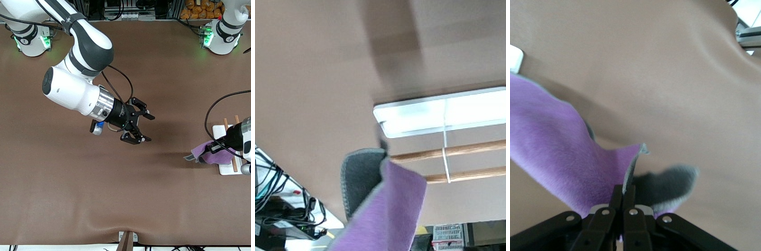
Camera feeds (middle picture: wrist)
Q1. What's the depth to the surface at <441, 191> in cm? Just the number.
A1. 96

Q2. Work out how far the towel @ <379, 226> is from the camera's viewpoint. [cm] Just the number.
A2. 31

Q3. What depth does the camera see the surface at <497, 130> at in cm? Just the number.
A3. 69

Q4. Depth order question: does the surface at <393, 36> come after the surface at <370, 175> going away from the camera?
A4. Yes.

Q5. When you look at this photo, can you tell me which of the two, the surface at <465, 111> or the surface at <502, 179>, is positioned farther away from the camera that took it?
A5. surface at <502, 179>

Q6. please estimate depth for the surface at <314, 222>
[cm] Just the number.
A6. 113

